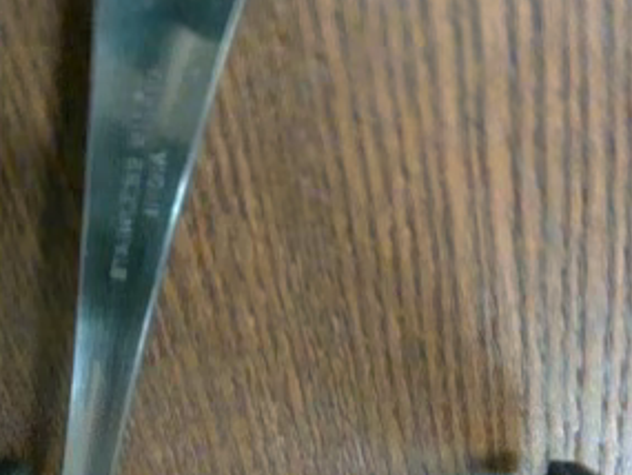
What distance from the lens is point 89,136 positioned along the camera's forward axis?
7.7 centimetres

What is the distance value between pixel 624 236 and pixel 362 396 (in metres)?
0.038

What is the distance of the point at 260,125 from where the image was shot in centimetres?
7.9

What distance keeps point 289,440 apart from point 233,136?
0.042 meters

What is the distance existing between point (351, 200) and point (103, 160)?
0.028 metres

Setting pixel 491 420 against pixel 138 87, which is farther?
pixel 491 420

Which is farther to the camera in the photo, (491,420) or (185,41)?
(491,420)

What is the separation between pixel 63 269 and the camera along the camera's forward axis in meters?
0.083

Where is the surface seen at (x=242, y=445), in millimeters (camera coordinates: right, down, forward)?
(-10, 28, 96)

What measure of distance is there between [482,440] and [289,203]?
0.044 m

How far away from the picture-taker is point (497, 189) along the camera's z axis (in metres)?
0.085

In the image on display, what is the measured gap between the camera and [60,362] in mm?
88

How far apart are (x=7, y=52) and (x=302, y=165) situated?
1.32 inches

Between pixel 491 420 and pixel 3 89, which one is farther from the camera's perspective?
pixel 491 420

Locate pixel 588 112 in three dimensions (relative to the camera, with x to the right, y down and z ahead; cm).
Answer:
(3.1, -1.4, 8.3)

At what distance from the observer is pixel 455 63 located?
79mm

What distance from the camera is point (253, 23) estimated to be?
7.5cm

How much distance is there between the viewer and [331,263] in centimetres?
8.7

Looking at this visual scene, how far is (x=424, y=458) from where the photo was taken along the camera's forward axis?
100mm

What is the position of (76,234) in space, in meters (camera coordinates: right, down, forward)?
(-0.028, 0.000, 0.081)
